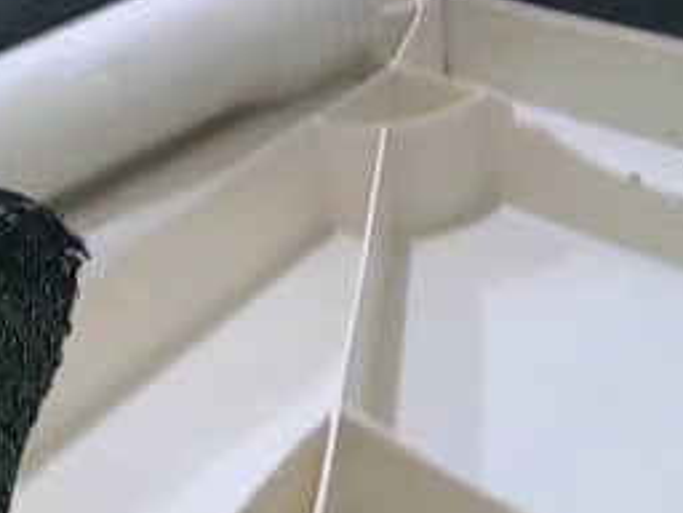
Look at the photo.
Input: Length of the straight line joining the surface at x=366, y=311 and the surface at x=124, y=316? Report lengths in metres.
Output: 0.055 m
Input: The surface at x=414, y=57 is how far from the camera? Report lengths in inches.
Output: 12.6 in
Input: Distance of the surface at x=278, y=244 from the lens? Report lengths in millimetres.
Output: 276 mm
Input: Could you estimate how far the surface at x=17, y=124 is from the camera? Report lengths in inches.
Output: 9.8 in
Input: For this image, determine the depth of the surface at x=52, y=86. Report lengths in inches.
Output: 10.0 in
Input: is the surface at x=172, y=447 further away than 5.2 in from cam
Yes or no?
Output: yes
